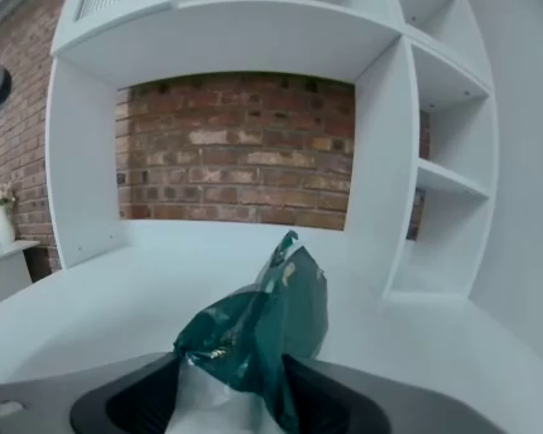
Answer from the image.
Tell me the distance between the camera and the surface at (121, 163). [cm] A rough figure will do. Leave out the unit.
56
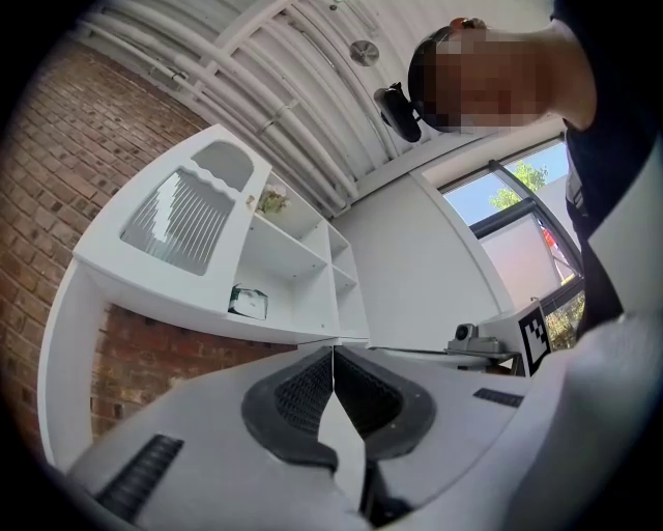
Tell me the distance between the camera and the surface at (387, 273). [cm] A rough figure will do. Leave out the unit.
123
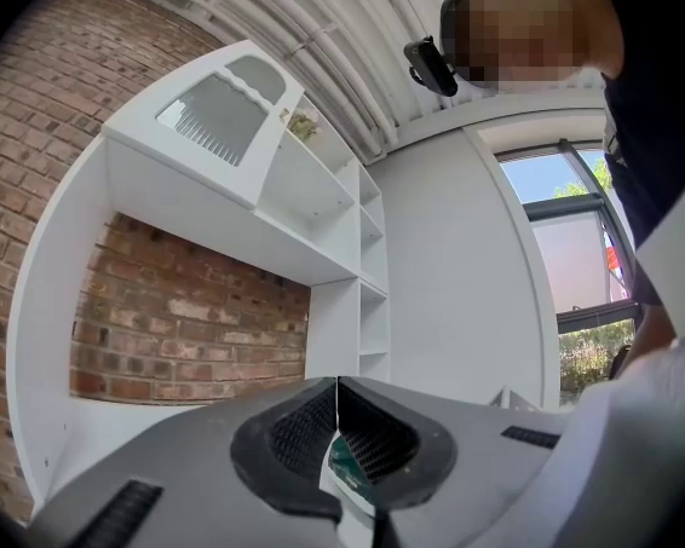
Tell me the distance between the camera and the surface at (318, 182). [cm] A rough figure will do. Leave out the unit.
66
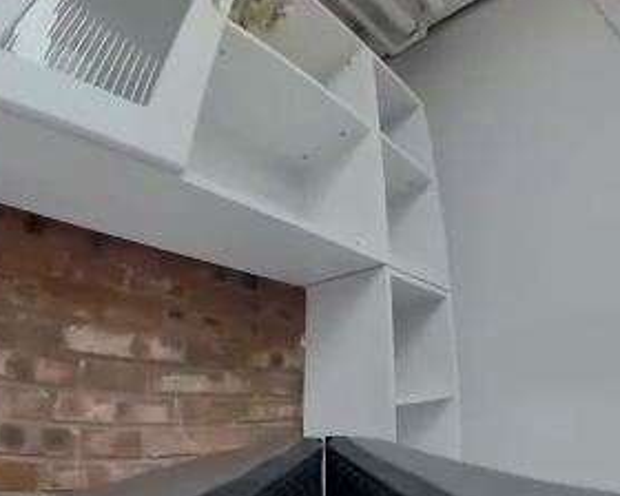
Tell me the distance between the camera and the surface at (536, 339). [cm] A rough figure will do. Leave out the unit.
89
